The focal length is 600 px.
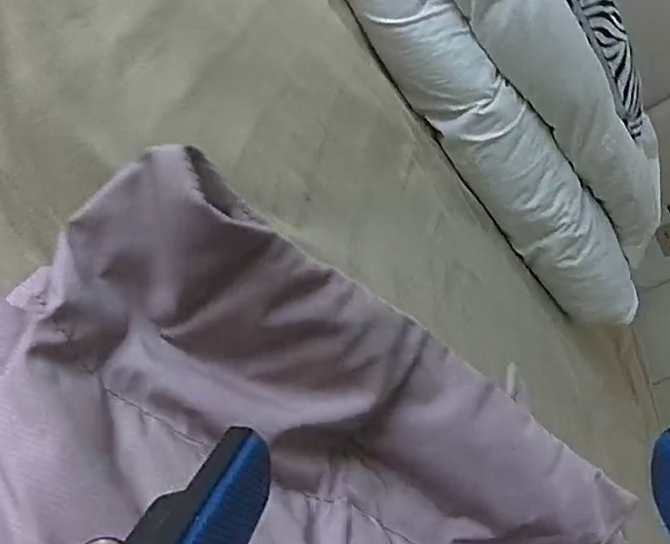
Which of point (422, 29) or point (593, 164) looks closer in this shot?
point (422, 29)

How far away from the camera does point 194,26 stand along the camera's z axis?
1.331 feet

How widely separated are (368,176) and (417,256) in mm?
94

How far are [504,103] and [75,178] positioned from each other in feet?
2.09

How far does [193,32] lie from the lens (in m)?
0.40

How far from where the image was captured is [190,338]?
0.589 feet

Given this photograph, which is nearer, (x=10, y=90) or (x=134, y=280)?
(x=134, y=280)

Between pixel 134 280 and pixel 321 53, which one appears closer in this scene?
pixel 134 280

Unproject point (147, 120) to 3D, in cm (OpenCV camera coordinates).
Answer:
(-11.2, -8.7, 33.2)

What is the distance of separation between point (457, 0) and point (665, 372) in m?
2.02

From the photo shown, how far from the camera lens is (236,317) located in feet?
0.59

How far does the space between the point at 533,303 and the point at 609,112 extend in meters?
0.31

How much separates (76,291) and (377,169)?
17.93 inches

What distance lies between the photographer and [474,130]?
774mm

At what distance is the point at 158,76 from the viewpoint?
0.35m

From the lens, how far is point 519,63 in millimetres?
736

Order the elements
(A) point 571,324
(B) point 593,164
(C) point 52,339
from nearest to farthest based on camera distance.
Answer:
1. (C) point 52,339
2. (B) point 593,164
3. (A) point 571,324

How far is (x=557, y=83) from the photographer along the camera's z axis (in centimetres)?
74.4

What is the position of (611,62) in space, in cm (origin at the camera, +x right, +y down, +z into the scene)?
(39.7, -31.3, 77.5)

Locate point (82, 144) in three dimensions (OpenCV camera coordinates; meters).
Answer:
(-0.130, -0.062, 0.280)

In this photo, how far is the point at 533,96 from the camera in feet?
2.52

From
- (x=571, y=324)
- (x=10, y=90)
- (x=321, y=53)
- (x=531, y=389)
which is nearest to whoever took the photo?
(x=10, y=90)

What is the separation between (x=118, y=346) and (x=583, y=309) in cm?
91.7
